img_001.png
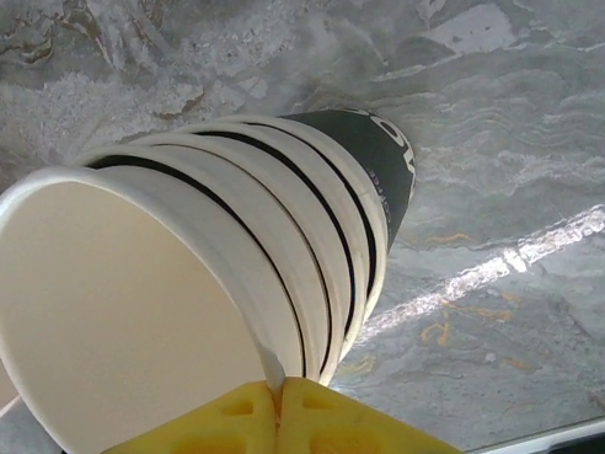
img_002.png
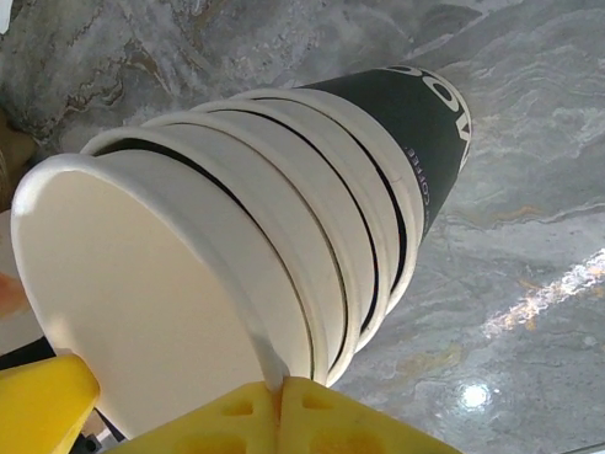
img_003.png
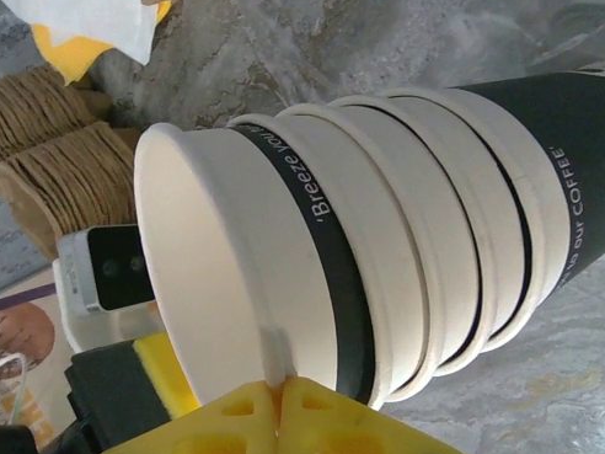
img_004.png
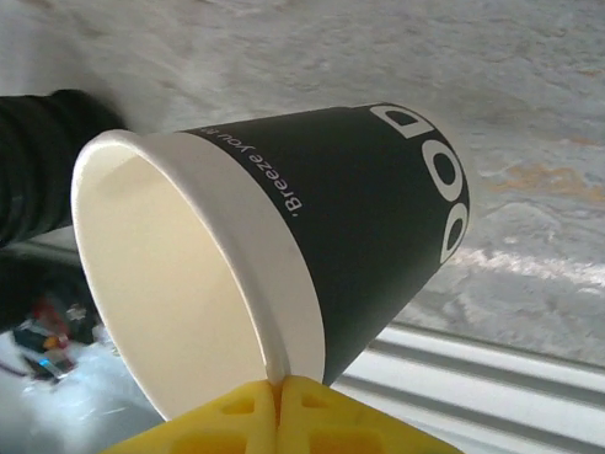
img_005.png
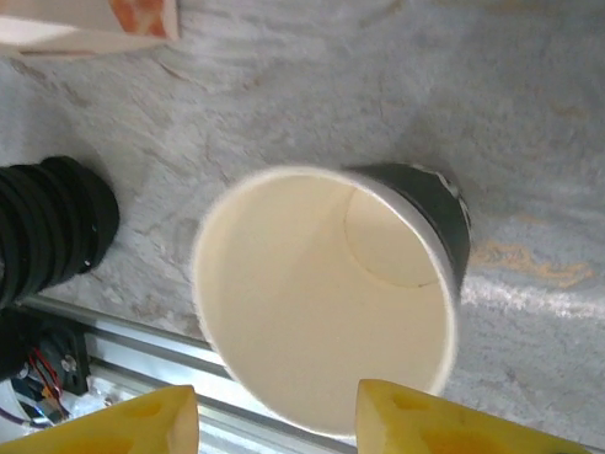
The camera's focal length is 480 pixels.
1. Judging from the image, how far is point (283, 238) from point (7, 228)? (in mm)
181 millimetres
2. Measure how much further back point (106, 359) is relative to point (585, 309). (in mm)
189 millimetres
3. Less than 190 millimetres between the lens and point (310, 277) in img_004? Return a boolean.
true
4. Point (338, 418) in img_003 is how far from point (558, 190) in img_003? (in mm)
93 millimetres
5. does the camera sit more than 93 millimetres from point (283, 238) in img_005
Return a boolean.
true
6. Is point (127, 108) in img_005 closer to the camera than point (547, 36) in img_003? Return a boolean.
false
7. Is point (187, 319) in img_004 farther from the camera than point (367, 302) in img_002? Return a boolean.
true
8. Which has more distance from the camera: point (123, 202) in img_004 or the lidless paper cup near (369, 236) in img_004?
point (123, 202) in img_004
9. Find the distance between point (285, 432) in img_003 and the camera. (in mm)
71 millimetres
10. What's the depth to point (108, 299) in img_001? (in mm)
139 millimetres
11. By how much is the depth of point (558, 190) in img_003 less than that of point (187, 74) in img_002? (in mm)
169 millimetres
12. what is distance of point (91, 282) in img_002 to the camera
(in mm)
124 millimetres
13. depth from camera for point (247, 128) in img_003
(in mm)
111 millimetres
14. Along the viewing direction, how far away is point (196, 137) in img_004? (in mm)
102 millimetres
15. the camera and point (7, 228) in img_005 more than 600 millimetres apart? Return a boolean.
false
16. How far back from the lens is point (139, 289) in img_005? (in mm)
356 millimetres
